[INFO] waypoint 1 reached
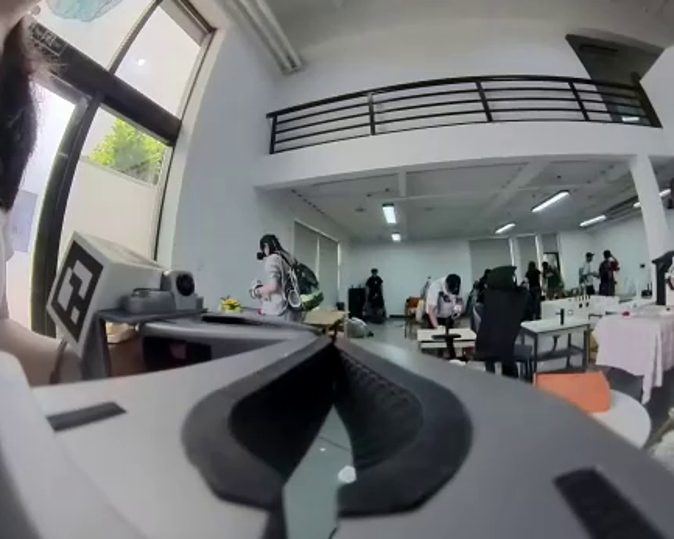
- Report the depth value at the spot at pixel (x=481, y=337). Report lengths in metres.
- Around 1.59 m.
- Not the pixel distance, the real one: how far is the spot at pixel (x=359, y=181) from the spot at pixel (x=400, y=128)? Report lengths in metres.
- I get 1.01 m.
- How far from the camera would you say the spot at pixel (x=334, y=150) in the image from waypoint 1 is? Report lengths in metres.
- Roughly 2.54 m.
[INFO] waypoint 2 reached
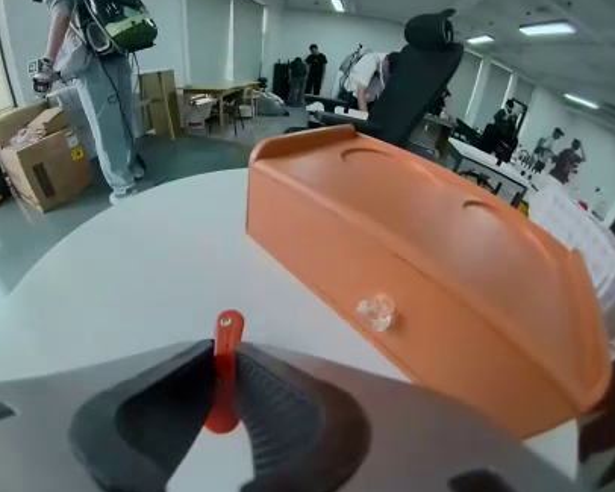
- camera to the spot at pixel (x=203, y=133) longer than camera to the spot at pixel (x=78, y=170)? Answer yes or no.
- Yes
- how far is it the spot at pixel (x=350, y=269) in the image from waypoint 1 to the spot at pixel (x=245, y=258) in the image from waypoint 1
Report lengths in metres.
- They're about 4.06 m apart.
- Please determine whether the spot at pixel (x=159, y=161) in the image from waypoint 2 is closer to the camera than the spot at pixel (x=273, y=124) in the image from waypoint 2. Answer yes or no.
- Yes
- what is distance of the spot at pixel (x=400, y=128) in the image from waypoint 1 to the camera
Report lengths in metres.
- Somewhere near 2.51 m.
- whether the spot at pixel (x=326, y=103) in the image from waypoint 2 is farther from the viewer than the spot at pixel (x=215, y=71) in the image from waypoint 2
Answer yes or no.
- No
